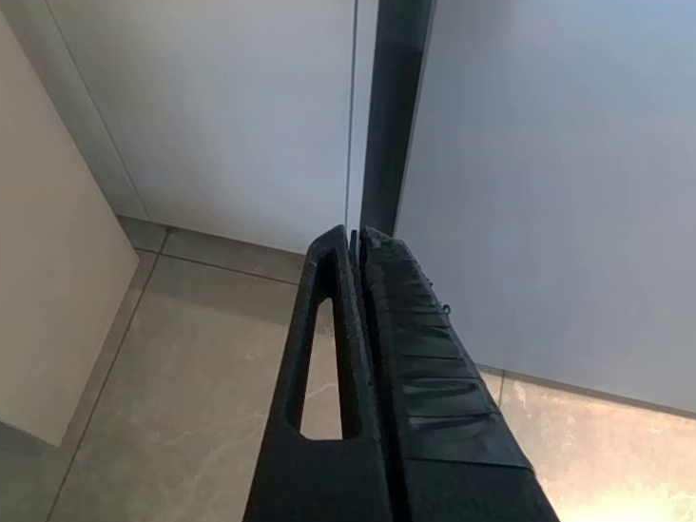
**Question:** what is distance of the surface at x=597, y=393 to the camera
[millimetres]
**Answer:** I'd say 917 millimetres.

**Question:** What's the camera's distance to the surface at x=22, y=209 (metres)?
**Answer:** The camera is 0.605 metres from the surface at x=22, y=209.

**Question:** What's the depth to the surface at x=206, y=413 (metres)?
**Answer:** Somewhere near 0.865 metres.

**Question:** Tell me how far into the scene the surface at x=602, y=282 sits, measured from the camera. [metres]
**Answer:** Somewhere near 0.624 metres.

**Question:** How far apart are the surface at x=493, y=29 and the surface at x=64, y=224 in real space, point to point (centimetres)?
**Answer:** About 51.9 centimetres apart.

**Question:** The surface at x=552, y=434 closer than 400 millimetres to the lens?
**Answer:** no

